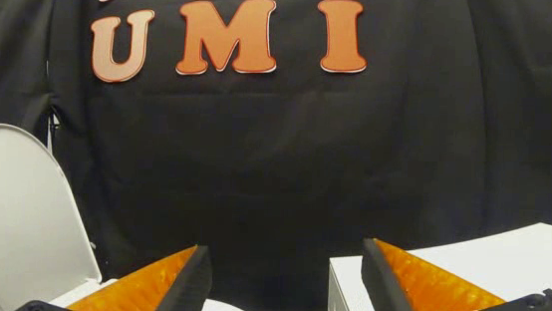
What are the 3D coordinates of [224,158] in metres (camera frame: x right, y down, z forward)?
(-0.200, 0.018, 1.266)

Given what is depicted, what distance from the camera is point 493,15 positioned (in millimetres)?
949

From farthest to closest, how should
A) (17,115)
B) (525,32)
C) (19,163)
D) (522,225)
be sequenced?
(17,115) > (522,225) > (525,32) > (19,163)

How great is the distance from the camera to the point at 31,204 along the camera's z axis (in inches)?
24.02

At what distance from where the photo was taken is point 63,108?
133.0 centimetres

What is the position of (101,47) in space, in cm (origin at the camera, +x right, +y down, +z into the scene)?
(-81.8, -54.4, 127.5)

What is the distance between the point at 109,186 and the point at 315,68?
3.594ft

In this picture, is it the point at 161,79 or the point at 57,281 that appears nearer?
the point at 57,281

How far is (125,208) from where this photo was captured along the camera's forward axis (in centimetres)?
138.5

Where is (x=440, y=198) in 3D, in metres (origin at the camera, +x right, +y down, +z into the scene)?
(0.649, 0.214, 1.176)

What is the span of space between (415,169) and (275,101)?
0.619 metres

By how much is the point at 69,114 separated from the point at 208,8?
0.875 m

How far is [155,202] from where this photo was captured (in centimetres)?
134.8

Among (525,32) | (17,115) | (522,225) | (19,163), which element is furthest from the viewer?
(17,115)

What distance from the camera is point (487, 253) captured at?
559 millimetres

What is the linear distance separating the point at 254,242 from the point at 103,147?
824 millimetres

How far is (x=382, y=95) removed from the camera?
1151mm

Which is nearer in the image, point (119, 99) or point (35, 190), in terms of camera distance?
point (35, 190)

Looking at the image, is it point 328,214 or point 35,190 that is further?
point 328,214

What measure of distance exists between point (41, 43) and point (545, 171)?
2.264m

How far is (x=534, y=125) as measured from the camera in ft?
2.889

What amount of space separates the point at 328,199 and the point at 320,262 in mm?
321

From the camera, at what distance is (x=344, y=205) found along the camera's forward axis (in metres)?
1.236
